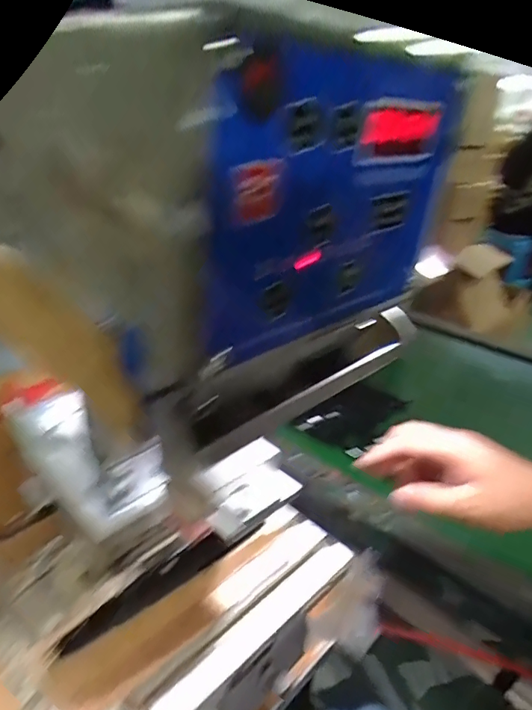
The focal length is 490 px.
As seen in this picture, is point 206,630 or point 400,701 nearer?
point 206,630

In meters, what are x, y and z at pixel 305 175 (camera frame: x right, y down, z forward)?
(0.015, -0.065, 0.177)

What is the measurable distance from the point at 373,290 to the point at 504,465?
25.2cm

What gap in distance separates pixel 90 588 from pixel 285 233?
0.429 m

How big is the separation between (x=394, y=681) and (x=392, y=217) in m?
1.261

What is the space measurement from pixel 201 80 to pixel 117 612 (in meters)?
0.327

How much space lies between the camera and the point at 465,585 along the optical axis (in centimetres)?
58.1

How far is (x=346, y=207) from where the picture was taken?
20.5 cm

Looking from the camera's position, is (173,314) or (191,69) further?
(173,314)

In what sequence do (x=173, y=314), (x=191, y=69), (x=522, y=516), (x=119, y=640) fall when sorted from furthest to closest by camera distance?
(x=522, y=516)
(x=119, y=640)
(x=173, y=314)
(x=191, y=69)

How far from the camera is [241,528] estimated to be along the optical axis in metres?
0.318

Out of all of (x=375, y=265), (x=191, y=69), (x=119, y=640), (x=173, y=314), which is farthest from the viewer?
(x=119, y=640)

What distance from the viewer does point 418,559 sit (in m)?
0.608

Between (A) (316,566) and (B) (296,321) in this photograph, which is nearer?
(B) (296,321)

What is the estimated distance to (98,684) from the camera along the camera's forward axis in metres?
0.310

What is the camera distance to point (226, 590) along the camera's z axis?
1.341 ft

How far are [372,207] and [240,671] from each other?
0.321m

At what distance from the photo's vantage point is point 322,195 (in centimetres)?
18.8

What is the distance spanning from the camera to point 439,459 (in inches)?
16.69

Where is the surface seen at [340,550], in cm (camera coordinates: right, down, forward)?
(6.5, 17.2, 42.6)

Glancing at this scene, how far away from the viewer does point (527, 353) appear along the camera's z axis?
1.117 metres

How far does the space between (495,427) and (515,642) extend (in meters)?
0.514

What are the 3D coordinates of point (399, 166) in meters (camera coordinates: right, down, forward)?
(0.059, -0.083, 0.214)
